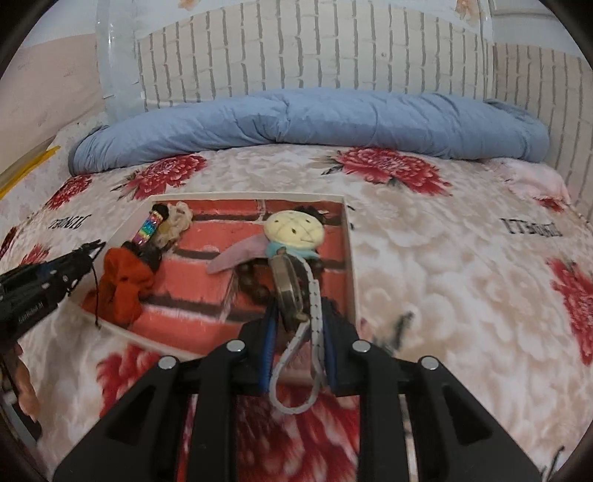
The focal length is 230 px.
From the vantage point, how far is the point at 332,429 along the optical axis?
0.127m

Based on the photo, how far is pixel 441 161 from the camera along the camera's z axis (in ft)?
1.733

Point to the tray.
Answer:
[347, 256]

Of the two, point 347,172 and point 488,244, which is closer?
point 488,244

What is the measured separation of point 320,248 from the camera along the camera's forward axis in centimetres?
27.3

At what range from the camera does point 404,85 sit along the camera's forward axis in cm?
76.4

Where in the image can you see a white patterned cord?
(315, 308)

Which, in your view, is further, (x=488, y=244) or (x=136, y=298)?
(x=488, y=244)

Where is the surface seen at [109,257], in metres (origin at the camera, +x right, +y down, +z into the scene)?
(-0.190, 0.015, 0.174)

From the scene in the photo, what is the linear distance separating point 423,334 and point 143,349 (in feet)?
0.882

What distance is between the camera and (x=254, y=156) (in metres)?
0.527

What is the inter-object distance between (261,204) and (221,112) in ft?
1.398

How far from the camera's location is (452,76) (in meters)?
0.673

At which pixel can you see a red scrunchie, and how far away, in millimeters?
[126, 289], 178 millimeters

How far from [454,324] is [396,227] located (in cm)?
15.9

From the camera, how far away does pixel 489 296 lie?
192 mm

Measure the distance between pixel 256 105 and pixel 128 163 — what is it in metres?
0.488

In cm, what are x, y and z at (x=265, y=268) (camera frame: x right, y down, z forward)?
(-3.3, 2.7, 23.7)

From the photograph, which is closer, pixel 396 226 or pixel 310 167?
pixel 396 226

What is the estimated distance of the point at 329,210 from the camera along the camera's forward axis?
0.319 m
